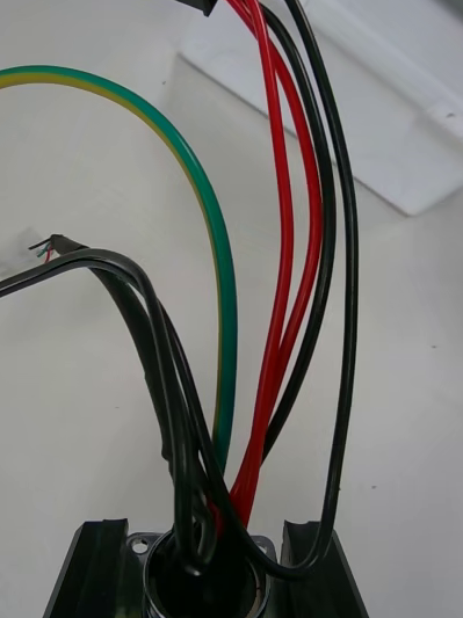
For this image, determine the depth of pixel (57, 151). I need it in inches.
11 inches
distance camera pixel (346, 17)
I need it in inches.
11 inches
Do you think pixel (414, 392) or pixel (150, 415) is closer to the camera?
pixel (150, 415)
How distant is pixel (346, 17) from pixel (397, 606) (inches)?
14 inches
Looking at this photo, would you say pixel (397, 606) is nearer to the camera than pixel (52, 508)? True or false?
false
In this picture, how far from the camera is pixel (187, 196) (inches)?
12 inches
